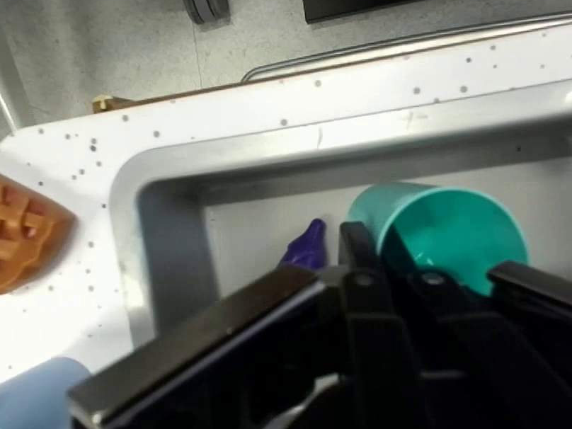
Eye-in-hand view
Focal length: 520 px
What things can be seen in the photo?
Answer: A teal cup and a small purple object in a metal sink, with an orange-brown waffle-patterned object and a blue object on the speckled counter.
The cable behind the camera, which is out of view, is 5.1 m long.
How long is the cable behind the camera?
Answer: It is 5.1 m long.
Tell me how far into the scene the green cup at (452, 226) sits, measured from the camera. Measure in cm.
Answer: 18.6 cm.
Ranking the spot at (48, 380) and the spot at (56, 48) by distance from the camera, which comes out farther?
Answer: The spot at (56, 48).
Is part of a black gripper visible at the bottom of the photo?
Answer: Yes, it is visible.
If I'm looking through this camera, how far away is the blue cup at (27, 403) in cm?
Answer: 22.3 cm.
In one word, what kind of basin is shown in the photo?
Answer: Sink
